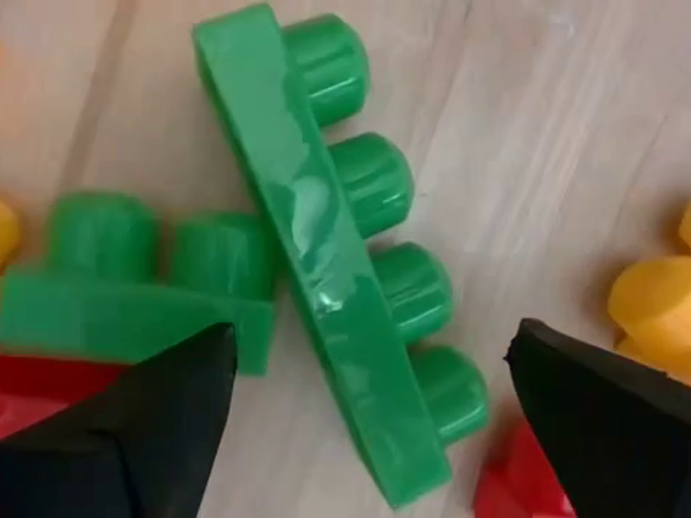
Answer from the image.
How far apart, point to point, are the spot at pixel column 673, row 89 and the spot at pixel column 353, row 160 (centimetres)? Approx. 11.4 centimetres
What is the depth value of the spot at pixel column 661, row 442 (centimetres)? Approx. 6.3 centimetres
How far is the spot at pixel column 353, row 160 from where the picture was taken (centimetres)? Approx. 11.5 centimetres
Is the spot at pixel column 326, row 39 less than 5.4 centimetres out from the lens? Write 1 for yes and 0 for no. 0
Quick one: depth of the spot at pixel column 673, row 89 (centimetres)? Approx. 15.3 centimetres
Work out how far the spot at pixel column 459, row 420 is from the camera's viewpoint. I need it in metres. Approx. 0.125 metres
